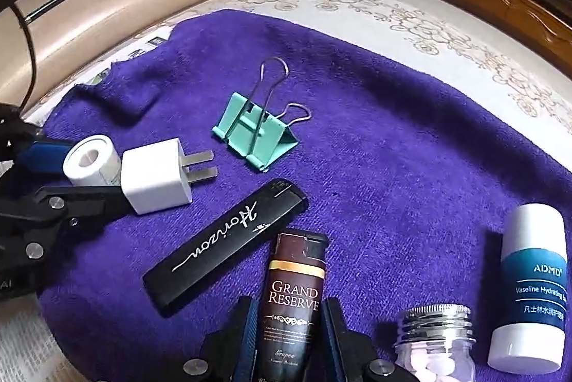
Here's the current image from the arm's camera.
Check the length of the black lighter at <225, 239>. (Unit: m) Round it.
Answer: 0.08 m.
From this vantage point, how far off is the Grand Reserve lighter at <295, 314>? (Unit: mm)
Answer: 116 mm.
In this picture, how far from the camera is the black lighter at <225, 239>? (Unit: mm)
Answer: 130 mm.
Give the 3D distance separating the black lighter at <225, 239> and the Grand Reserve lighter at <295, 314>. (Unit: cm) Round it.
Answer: 4 cm.
